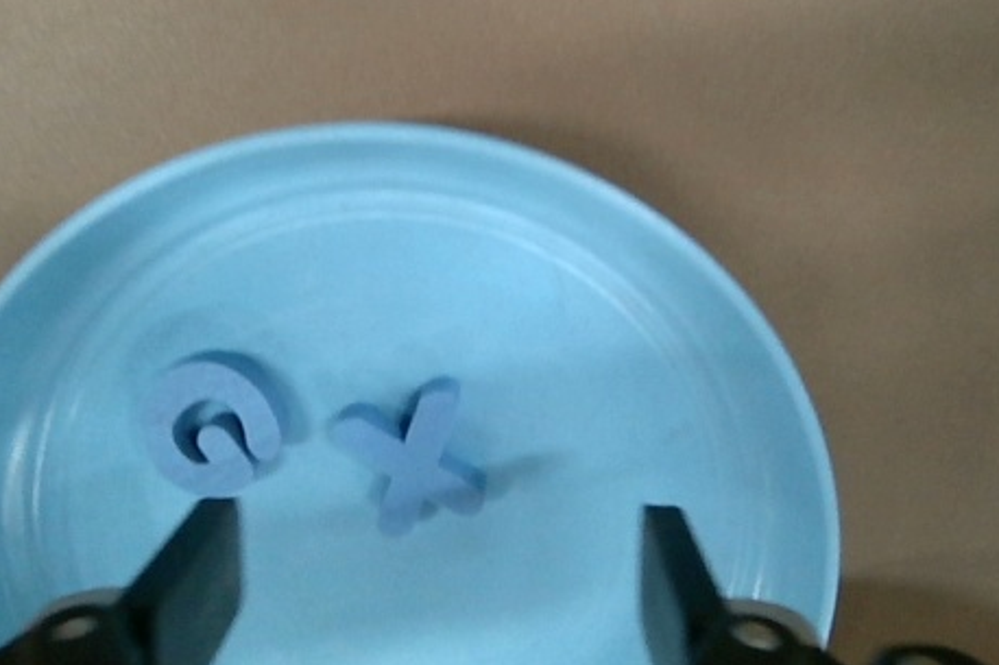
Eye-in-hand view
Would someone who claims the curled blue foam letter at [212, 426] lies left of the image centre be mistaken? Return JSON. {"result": "no"}
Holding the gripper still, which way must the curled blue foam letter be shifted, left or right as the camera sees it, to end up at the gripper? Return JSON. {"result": "right"}
